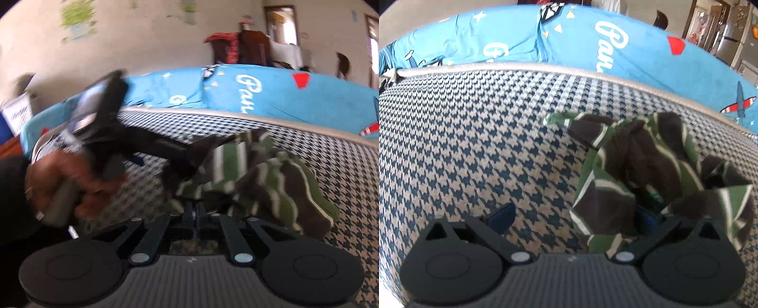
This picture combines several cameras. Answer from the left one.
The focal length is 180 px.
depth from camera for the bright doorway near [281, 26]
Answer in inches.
109.5 in.
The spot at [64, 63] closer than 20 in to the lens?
No.
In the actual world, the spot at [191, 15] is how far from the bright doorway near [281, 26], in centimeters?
291.6 cm.
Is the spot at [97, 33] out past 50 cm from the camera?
Yes.
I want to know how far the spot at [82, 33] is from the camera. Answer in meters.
0.958 m.
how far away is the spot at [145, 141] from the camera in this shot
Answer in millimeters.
201 mm.
